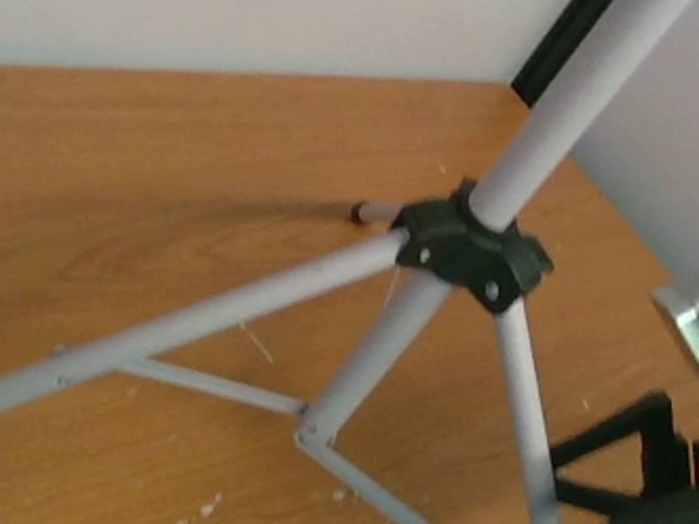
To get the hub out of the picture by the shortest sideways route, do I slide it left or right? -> right
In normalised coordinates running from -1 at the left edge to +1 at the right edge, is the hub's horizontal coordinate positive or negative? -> positive
